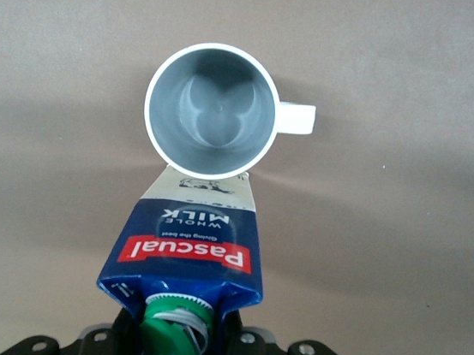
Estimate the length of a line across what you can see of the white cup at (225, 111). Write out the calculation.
Physical span ≈ 8.0 cm
Endpoints: (179, 169), (262, 66)
Apparent span = √((262 - 179)² + (169 - 66)²) = 132 px
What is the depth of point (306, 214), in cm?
31.4
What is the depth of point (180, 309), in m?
0.124
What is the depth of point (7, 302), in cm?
39.0
